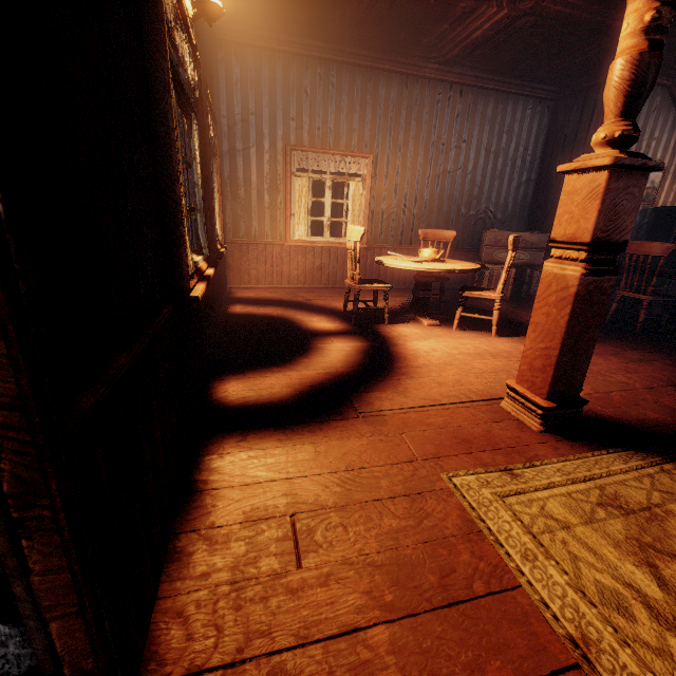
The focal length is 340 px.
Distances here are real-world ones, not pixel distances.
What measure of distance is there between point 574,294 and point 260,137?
5519mm

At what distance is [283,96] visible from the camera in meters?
5.58

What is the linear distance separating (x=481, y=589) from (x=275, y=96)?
264 inches

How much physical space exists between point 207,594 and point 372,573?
1.96 ft

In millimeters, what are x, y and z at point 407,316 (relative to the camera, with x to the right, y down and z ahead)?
(969, -303, 4734)

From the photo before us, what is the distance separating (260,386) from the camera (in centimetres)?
267

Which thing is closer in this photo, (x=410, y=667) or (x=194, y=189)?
(x=410, y=667)

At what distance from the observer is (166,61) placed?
4.80ft

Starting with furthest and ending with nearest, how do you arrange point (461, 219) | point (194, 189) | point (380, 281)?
1. point (461, 219)
2. point (380, 281)
3. point (194, 189)

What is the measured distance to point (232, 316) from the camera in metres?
4.50

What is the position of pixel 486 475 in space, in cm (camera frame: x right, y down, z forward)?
(79, 73, 180)

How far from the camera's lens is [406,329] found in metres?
4.35

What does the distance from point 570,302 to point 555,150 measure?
6.62 metres

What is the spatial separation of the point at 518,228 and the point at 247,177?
19.1ft

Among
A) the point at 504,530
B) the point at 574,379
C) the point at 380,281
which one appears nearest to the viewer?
the point at 504,530

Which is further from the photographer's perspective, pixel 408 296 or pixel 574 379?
pixel 408 296

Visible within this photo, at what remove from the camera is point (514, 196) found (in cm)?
723

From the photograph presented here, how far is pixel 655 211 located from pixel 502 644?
860 cm

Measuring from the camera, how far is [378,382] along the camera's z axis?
283 cm

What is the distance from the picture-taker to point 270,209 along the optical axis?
6.09 metres

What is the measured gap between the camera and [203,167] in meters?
2.88

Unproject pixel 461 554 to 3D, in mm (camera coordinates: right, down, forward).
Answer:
(503, 883, 1382)

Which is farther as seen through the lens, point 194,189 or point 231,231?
point 231,231
